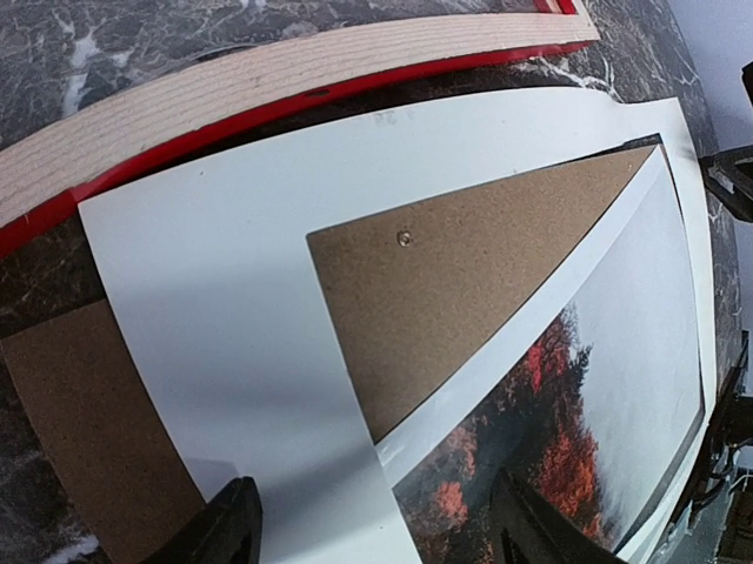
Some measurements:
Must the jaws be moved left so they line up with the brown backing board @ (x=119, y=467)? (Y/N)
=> Y
